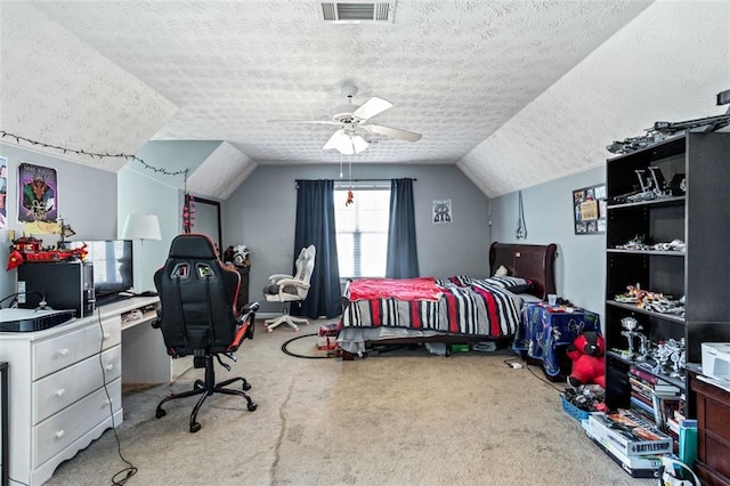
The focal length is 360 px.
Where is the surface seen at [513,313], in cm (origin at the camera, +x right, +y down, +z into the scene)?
(161, 76, 391)

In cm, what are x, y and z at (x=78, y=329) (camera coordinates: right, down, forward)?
(-178, 53, 224)

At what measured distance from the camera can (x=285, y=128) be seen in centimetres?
412

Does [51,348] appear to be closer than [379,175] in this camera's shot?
Yes

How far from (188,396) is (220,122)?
2711 millimetres

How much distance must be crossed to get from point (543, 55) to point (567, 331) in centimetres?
233

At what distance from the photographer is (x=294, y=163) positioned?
6066 mm

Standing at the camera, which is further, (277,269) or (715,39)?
(277,269)

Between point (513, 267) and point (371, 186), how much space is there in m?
2.64

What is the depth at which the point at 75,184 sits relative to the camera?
2840mm

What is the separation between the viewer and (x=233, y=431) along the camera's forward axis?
250 centimetres

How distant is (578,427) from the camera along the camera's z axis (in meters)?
2.53

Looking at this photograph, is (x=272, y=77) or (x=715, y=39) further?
(x=272, y=77)

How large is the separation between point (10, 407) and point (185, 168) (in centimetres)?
322

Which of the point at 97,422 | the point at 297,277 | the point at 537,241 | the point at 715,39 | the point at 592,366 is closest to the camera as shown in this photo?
the point at 715,39

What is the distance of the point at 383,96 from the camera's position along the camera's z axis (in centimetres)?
320

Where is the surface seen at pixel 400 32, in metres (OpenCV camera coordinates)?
(0.22, -1.27, 2.19)

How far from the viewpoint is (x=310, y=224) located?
606 cm

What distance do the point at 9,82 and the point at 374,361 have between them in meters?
3.56

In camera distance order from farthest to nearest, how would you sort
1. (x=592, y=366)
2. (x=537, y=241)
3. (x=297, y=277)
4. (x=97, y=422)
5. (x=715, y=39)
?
1. (x=297, y=277)
2. (x=537, y=241)
3. (x=592, y=366)
4. (x=97, y=422)
5. (x=715, y=39)

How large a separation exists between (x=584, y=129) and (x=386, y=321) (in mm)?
2591

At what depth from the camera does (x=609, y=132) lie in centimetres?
293

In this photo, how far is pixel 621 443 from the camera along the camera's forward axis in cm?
208
